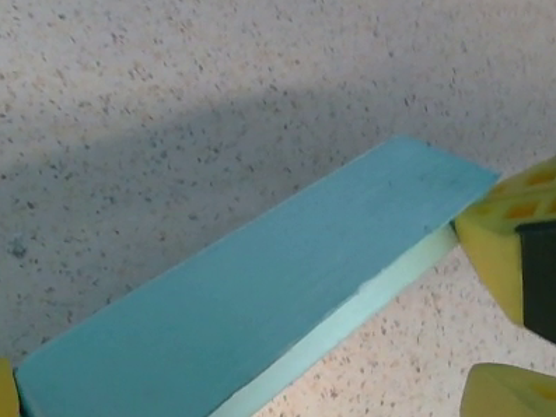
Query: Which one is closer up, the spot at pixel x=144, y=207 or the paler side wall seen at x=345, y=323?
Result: The paler side wall seen at x=345, y=323
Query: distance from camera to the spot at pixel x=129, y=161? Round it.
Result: 10 inches
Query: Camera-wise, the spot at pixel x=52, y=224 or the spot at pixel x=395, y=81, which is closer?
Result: The spot at pixel x=52, y=224
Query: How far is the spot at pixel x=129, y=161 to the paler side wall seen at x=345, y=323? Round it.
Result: 6 inches
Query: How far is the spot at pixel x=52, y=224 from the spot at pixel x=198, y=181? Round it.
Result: 3 inches
